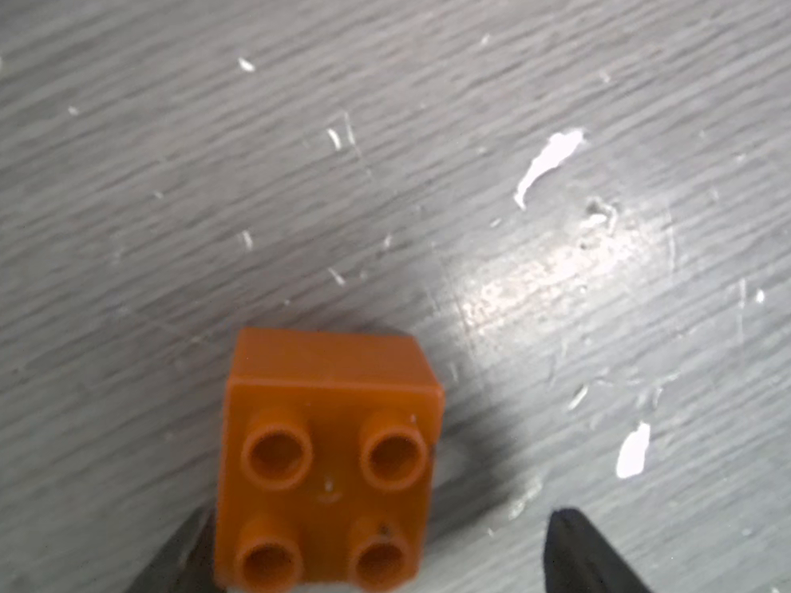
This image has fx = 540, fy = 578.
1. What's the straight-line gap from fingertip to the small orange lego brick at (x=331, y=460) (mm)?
Roughly 30mm
